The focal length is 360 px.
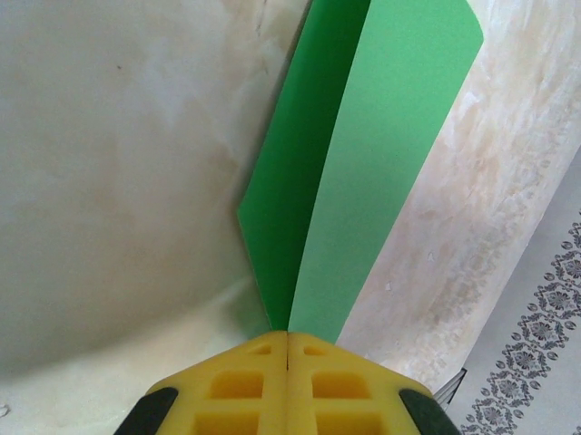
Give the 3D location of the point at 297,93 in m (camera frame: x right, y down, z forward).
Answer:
(0.003, -0.033, 0.094)

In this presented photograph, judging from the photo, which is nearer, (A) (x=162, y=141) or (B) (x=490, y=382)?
(A) (x=162, y=141)

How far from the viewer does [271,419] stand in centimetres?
5.5

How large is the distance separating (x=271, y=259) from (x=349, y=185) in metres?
0.038

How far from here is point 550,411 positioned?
58.2 centimetres

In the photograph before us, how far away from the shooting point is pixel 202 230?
0.309 feet

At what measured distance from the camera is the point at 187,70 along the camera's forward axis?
74 mm

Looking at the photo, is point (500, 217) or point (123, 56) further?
point (500, 217)

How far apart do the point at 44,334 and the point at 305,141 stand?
0.255 ft

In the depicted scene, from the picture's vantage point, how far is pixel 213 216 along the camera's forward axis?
0.312ft

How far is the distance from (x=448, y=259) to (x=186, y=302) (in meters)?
0.229

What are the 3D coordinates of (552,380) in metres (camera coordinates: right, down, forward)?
(0.443, 0.264, 0.584)

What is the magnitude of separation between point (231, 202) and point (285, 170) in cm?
1.7

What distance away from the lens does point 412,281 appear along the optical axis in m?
0.233

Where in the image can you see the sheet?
[381,136]

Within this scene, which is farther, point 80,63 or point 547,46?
point 547,46

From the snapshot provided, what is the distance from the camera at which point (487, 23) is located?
161 millimetres

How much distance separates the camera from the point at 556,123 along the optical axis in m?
0.351
